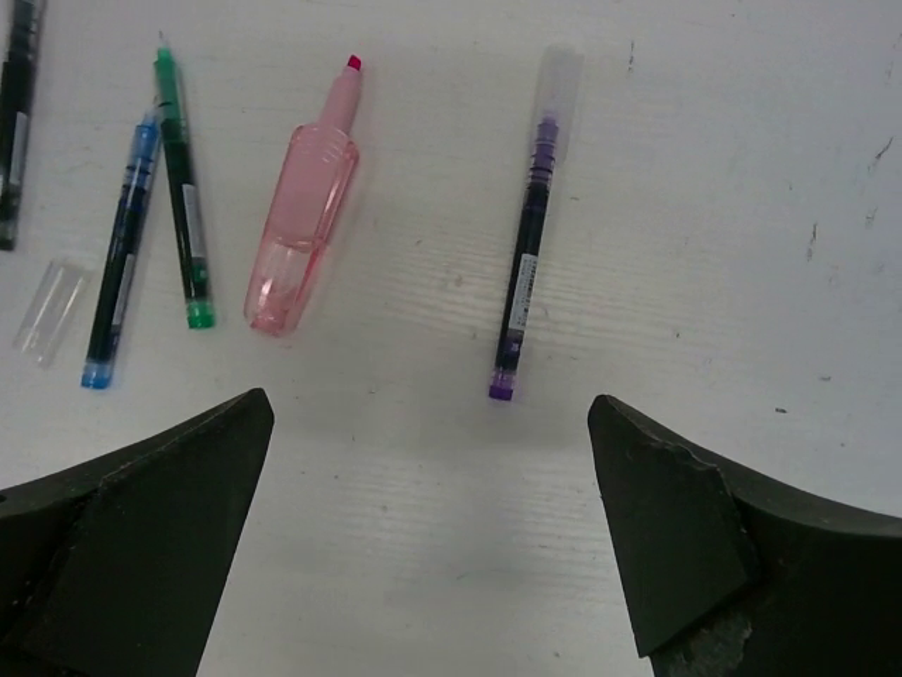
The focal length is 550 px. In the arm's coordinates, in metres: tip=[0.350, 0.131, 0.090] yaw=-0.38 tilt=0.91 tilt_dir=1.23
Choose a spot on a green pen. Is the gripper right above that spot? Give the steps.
Green pen: at (174, 126)
Spot straight below the gripper: (446, 391)
Gap right in the image ≈ -0.110 m
Gap up in the image ≈ 0.107 m
Image right, in the arm's axes = (cos(yaw), sin(yaw)) = (cos(-0.38), sin(-0.38)) = (0.929, -0.371)
Image up, in the arm's axes = (-sin(yaw), cos(yaw)) = (0.371, 0.929)
Move = gap right × image right + gap up × image up = -0.110 × (0.929, -0.371) + 0.107 × (0.371, 0.929) = (-0.062, 0.140) m
New position = tip + move = (0.350, 0.131) + (-0.062, 0.140) = (0.288, 0.271) m
Length of the move = √((-0.062)² + 0.140²) = 0.153 m
Lined up (within 0.02 m)? 0.153 ≥ 0.02, so no
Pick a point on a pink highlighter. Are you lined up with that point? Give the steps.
Pink highlighter: at (320, 161)
Spot straight below the gripper: (446, 391)
Gap right in the image ≈ -0.048 m
Gap up in the image ≈ 0.091 m
Image right, in the arm's axes = (cos(yaw), sin(yaw)) = (cos(-0.38), sin(-0.38)) = (0.929, -0.371)
Image up, in the arm's axes = (-sin(yaw), cos(yaw)) = (0.371, 0.929)
Move = gap right × image right + gap up × image up = -0.048 × (0.929, -0.371) + 0.091 × (0.371, 0.929) = (-0.011, 0.102) m
New position = tip + move = (0.350, 0.131) + (-0.011, 0.102) = (0.339, 0.233) m
Length of the move = √((-0.011)² + 0.102²) = 0.103 m
Lined up (within 0.02 m)? 0.103 ≥ 0.02, so no
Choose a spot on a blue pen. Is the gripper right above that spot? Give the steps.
Blue pen: at (145, 141)
Spot straight below the gripper: (446, 391)
Gap right in the image ≈ -0.122 m
Gap up in the image ≈ 0.101 m
Image right, in the arm's axes = (cos(yaw), sin(yaw)) = (cos(-0.38), sin(-0.38)) = (0.929, -0.371)
Image up, in the arm's axes = (-sin(yaw), cos(yaw)) = (0.371, 0.929)
Move = gap right × image right + gap up × image up = -0.122 × (0.929, -0.371) + 0.101 × (0.371, 0.929) = (-0.076, 0.139) m
New position = tip + move = (0.350, 0.131) + (-0.076, 0.139) = (0.274, 0.270) m
Length of the move = √((-0.076)² + 0.139²) = 0.158 m
Lined up (within 0.02 m)? 0.158 ≥ 0.02, so no
